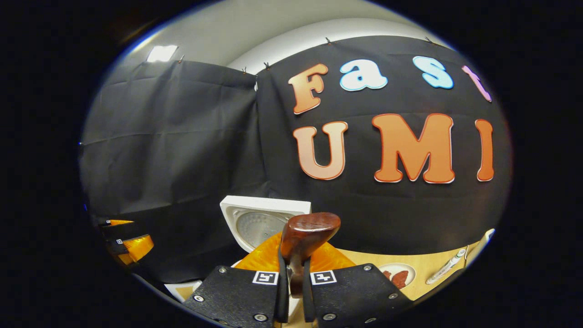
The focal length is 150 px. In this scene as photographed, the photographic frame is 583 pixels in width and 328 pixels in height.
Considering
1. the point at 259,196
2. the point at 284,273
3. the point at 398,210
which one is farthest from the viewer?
the point at 259,196

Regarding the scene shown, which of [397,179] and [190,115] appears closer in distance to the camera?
[397,179]

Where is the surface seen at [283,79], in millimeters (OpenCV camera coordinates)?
(-63, -647, 803)

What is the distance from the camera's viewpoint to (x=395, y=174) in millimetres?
503

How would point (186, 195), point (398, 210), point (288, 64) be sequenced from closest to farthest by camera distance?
point (398, 210) → point (186, 195) → point (288, 64)

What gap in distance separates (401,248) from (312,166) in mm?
724

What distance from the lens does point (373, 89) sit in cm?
48.9

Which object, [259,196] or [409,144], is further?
[259,196]

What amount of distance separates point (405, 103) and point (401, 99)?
25mm

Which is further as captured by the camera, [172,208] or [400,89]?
[172,208]

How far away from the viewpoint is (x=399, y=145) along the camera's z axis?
0.471m

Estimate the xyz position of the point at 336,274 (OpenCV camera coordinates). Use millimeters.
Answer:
(26, 73, 62)

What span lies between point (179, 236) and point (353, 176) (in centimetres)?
92.3

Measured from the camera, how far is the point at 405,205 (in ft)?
1.616

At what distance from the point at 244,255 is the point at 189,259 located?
392 millimetres

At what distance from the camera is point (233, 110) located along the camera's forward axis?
926 millimetres

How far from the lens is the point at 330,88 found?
0.617m

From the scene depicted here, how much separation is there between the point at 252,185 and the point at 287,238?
0.994 metres

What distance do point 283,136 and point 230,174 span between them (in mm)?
450

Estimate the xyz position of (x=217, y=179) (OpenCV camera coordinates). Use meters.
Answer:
(-0.466, 0.089, 0.817)

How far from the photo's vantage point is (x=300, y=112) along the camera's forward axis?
0.752 metres

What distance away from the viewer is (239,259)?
71.1 centimetres

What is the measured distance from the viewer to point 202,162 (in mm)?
747
